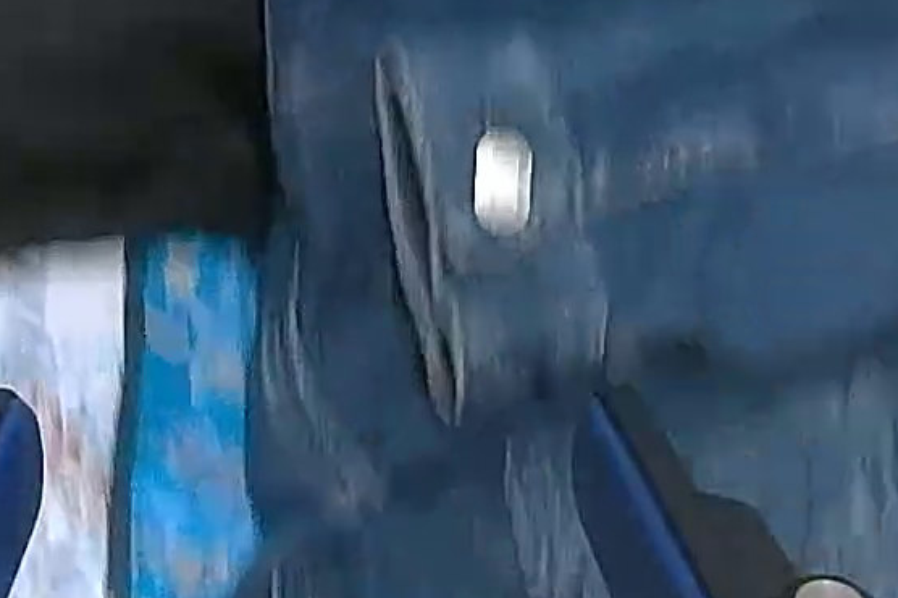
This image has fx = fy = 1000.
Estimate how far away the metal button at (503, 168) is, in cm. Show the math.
Actual size ≈ 3.0 cm
Edge pixels: (500, 235), (505, 128)
Size in pixels = √((505 - 500)² + (235 - 128)²) = 107 px
Depth = focal length × actual size / size in pixels = 1000 × 3.0 / 107 = 28.0 cm
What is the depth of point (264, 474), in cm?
26.6
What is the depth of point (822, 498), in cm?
23.2
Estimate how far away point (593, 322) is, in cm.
26.0
